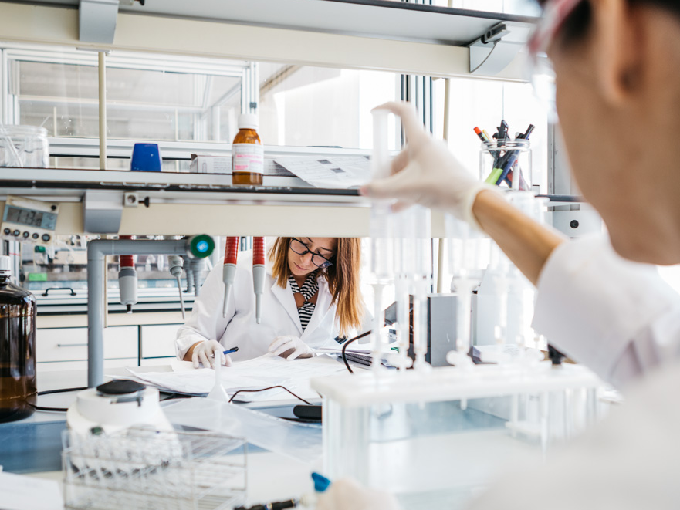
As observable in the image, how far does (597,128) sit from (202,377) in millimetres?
1222

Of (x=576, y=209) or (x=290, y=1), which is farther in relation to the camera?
(x=576, y=209)

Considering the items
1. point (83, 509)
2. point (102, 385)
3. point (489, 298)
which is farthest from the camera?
point (489, 298)

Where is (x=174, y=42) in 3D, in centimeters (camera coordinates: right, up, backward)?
(-31, 39, -112)

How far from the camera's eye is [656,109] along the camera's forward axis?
437 mm

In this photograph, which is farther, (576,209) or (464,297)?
(576,209)

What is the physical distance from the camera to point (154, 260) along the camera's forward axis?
3.74 meters

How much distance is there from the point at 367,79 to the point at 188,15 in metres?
3.40

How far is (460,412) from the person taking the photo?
99 centimetres

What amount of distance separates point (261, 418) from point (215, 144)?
7.60 feet

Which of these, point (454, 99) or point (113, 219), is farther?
point (454, 99)

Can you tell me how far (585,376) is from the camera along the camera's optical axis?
3.25ft

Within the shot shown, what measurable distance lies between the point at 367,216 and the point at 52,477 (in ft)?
2.47

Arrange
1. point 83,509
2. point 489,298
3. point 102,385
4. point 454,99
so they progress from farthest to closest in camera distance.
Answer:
point 454,99 > point 489,298 > point 102,385 > point 83,509

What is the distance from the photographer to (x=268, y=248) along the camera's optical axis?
2641mm

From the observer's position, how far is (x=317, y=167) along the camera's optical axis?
4.22ft

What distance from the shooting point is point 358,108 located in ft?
14.8

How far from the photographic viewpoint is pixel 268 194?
1110mm

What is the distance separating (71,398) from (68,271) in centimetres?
236

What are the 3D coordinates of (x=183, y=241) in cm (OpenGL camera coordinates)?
(-30, 3, -116)

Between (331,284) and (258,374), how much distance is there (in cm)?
85

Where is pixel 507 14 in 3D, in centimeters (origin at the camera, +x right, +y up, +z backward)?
(33, 47, -119)

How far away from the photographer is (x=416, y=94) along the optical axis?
87.1 inches
